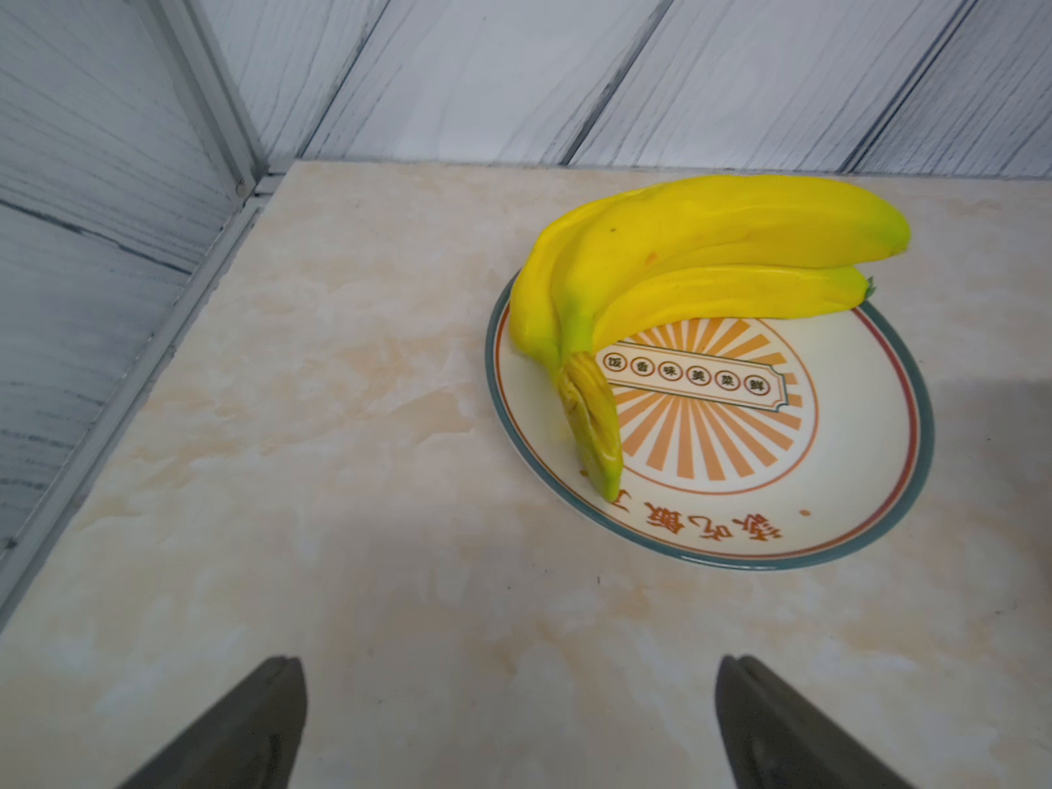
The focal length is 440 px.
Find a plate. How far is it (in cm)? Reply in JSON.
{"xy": [777, 417], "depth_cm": 20.5}
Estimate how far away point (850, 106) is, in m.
0.334
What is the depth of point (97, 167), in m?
0.284
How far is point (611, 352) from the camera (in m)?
0.228
